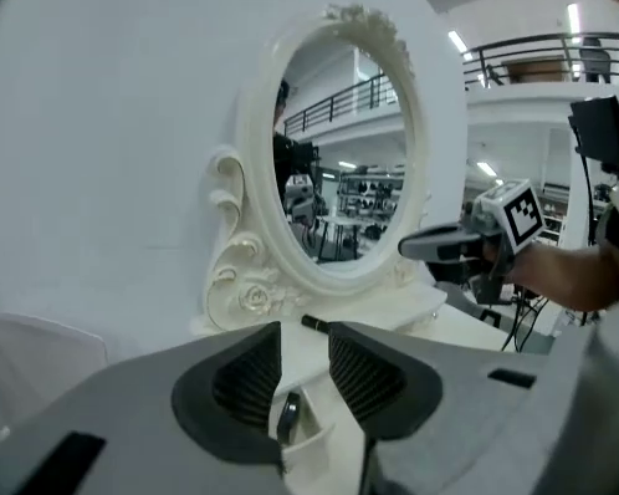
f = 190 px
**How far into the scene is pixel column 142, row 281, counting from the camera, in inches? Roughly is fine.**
Around 11 in.

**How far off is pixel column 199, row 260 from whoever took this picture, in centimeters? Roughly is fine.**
Around 30 cm.

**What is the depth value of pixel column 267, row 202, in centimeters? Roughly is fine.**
Around 28 cm.

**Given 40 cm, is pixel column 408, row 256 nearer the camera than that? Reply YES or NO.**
YES.

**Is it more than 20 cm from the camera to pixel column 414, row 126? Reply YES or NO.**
YES.

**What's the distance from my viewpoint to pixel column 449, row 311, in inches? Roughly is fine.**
Around 24 in.

